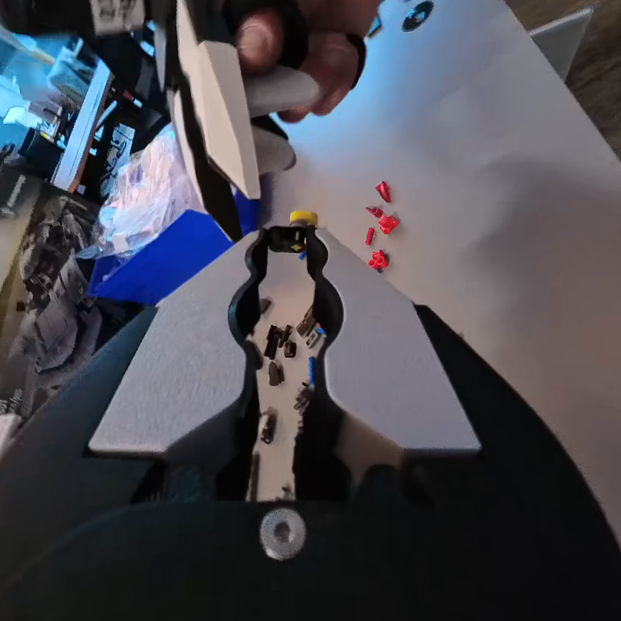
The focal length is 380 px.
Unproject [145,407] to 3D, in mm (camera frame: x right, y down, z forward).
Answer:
(-31, 17, 70)

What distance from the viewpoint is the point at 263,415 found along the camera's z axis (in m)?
0.353

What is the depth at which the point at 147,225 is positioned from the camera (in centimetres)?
44.9

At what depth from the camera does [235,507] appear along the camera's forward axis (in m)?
0.054

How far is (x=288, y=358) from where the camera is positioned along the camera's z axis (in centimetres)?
36.7

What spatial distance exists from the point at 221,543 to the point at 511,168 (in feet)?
0.972

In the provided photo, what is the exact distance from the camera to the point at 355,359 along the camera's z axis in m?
0.082

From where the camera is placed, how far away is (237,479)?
1.145 feet

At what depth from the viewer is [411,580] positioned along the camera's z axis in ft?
0.163

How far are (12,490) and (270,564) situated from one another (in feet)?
0.135

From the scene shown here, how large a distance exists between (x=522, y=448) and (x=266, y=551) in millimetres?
45

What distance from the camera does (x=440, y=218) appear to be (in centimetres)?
29.5

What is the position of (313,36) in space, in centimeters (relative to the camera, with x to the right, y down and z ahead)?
(0.1, -15.2, 19.3)

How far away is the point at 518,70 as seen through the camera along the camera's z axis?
0.281 metres

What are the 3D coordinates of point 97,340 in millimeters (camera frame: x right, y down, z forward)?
(-328, 43, 568)
